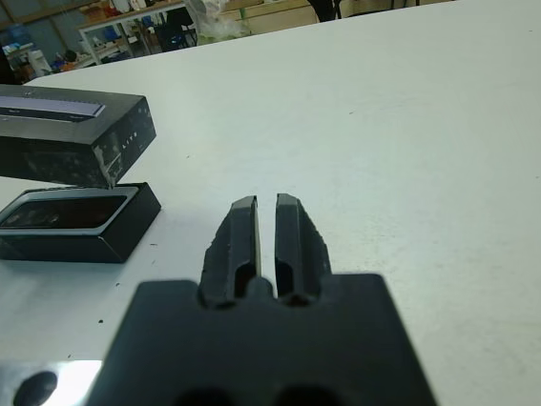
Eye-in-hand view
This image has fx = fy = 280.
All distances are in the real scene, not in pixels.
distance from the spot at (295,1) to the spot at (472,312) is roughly 2.576 metres
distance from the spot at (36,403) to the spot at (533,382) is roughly 0.178 metres
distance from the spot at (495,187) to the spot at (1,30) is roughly 4.832 metres
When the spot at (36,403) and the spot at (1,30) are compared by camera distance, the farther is the spot at (1,30).
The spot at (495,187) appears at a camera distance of 0.149 metres.
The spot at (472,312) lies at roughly 0.104 metres from the camera.
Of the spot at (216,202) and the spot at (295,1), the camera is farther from the spot at (295,1).
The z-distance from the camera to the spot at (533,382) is 0.084 metres.
